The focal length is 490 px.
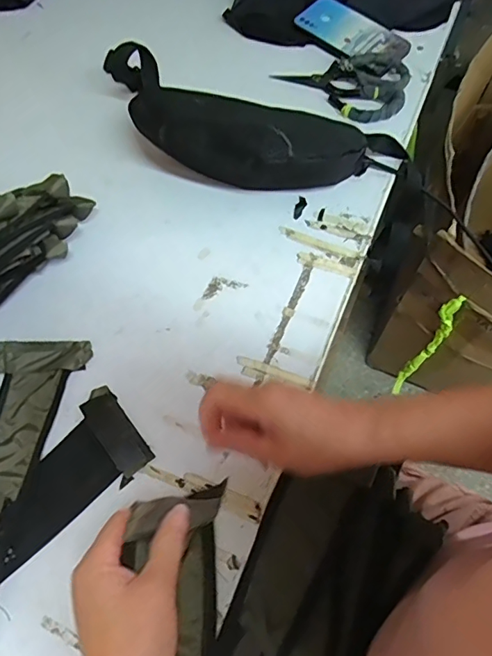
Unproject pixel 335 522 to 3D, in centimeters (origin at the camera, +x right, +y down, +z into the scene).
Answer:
(8.0, 17.4, 43.7)

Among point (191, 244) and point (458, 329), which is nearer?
point (191, 244)

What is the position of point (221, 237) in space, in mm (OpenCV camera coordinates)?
(-29, -108, 581)

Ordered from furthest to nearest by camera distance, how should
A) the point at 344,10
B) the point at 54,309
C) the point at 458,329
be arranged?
1. the point at 458,329
2. the point at 344,10
3. the point at 54,309

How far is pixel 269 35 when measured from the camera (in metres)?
0.702

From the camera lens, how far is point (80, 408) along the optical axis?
50.5cm

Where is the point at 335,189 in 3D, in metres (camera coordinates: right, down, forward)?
(0.107, -0.167, 0.590)

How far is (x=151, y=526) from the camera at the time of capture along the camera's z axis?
12.87 inches

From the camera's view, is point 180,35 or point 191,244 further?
point 180,35

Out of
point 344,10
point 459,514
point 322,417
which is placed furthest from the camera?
point 344,10

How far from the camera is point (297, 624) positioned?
1.378 ft

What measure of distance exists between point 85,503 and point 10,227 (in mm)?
299

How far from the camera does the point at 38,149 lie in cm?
66.9

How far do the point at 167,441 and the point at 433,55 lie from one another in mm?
614

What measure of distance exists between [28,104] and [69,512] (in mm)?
562

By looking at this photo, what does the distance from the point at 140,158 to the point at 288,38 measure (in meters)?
0.282

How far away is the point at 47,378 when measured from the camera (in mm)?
515

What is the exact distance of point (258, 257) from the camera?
568 millimetres

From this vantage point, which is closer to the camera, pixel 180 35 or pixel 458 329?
pixel 180 35

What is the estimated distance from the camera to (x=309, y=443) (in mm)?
350

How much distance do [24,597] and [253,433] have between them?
0.274m

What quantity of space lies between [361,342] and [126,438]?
926mm

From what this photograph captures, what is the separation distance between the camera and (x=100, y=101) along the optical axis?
27.05 inches
